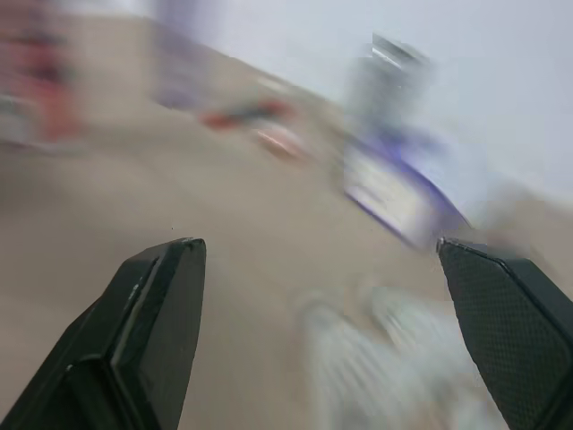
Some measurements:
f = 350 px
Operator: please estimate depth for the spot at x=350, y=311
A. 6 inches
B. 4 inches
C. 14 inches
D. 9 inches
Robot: D
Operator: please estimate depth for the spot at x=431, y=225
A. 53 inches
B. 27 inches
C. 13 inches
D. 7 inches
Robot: C
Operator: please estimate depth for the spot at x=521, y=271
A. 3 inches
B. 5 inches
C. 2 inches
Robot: A
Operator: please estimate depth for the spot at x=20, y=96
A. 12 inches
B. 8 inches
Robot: A
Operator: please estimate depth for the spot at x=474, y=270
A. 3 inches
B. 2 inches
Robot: A
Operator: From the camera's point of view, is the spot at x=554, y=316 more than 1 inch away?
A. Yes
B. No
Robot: A
